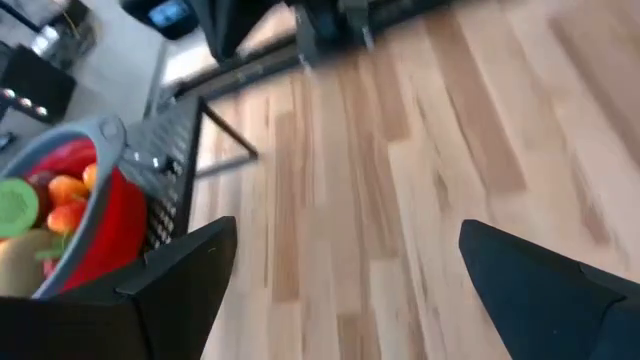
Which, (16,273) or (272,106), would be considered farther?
(272,106)

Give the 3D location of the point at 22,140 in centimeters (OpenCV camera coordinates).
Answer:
(-268.8, -37.9, 287.5)

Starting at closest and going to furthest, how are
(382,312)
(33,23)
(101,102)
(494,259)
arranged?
(494,259)
(382,312)
(101,102)
(33,23)

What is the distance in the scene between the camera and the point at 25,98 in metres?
2.603

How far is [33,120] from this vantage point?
2939mm

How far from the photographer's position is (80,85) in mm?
2943

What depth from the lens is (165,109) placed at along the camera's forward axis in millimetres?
409

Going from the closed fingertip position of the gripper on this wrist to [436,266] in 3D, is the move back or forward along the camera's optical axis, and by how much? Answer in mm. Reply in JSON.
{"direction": "forward", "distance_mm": 222}

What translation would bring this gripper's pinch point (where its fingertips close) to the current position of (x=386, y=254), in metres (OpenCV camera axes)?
(0.061, 0.060, 0.248)

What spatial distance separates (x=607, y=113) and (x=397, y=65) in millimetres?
249

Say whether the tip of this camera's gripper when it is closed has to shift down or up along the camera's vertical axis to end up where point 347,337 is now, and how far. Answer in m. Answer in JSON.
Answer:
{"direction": "down", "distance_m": 0.143}

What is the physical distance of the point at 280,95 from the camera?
21.25 inches

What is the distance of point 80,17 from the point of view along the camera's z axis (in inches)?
134.37

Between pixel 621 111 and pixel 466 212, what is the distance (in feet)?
0.594

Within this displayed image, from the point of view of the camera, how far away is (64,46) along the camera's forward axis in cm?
324.2

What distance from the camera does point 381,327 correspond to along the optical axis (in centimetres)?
32.7

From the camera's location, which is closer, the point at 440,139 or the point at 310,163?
the point at 440,139

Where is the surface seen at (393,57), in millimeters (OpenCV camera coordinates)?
(105, -184, 476)

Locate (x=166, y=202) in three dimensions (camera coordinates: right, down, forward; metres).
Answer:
(-0.160, 0.020, 0.332)

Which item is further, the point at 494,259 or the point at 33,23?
the point at 33,23

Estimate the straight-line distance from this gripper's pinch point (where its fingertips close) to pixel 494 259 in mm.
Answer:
43

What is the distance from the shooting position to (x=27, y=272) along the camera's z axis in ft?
0.820

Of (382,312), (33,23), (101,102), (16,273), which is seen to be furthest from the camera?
(33,23)

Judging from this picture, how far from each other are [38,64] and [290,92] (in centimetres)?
336.0

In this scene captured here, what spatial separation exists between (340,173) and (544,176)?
0.225m

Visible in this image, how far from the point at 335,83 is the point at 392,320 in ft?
1.129

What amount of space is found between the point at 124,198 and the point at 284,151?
0.755 ft
